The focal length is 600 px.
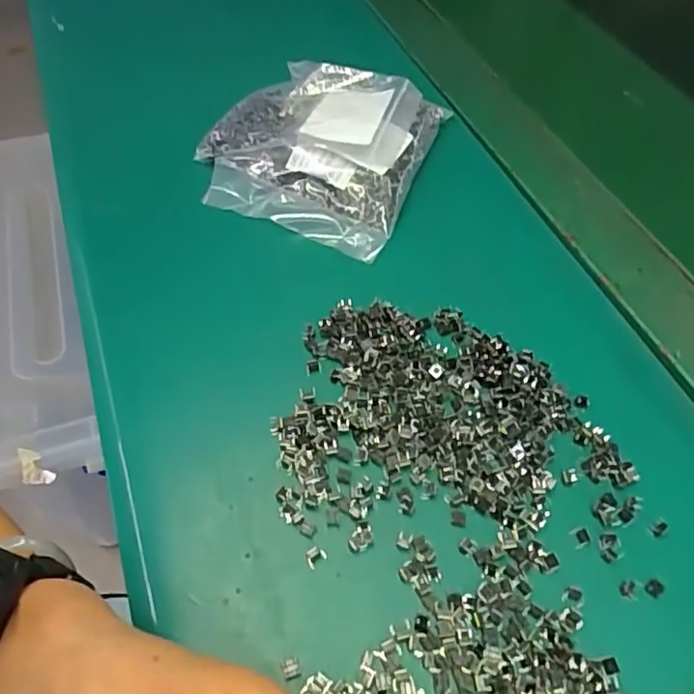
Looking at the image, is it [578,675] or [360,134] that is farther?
[360,134]

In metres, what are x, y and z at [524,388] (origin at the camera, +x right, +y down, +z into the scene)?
(0.095, 0.022, 0.322)

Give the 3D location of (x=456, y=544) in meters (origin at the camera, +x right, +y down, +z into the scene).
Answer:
(0.051, 0.091, 0.278)

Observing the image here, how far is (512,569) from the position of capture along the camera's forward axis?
271mm

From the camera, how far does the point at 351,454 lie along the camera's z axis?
30.4 centimetres

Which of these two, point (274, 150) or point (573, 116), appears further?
point (573, 116)

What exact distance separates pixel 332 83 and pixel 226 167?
0.333 feet

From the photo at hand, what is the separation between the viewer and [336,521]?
0.284m

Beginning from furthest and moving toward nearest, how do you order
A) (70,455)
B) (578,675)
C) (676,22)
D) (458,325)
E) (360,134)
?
(676,22), (70,455), (360,134), (458,325), (578,675)

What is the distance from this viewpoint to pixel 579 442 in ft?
1.021

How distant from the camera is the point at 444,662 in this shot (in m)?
0.248

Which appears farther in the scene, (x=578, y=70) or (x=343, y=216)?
(x=578, y=70)

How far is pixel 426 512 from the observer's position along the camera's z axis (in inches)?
11.37

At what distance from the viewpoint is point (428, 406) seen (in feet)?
1.043

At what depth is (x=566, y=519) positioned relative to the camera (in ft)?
0.941

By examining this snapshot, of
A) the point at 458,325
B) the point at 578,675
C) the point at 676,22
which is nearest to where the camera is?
the point at 578,675

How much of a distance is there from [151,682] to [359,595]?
97 mm

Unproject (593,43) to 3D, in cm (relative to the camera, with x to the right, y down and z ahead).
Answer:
(41.0, -50.5, 100.3)

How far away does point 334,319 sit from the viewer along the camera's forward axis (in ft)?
1.144

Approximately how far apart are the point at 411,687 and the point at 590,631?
0.080 metres

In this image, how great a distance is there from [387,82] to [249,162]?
118mm

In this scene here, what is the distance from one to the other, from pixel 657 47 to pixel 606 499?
0.902 metres

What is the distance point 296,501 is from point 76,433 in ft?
1.645
